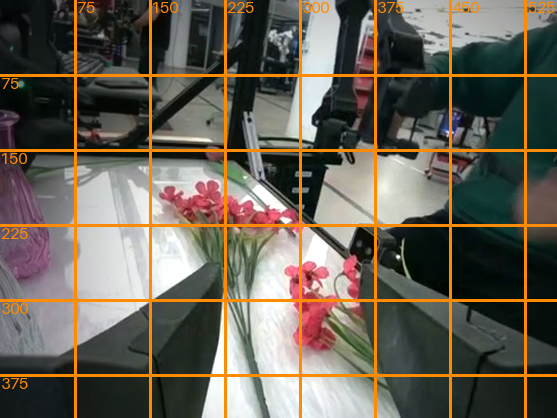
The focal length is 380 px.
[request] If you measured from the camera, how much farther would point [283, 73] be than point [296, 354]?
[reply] 4114 mm
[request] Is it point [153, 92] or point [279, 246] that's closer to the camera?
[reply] point [279, 246]
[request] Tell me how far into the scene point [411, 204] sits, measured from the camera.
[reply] 3105 mm
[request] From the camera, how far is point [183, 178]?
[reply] 690 mm
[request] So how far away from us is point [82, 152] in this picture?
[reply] 689 mm
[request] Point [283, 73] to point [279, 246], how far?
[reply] 4276 mm
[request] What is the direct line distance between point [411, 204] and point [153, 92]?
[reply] 2452 mm
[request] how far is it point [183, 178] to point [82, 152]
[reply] 200 mm
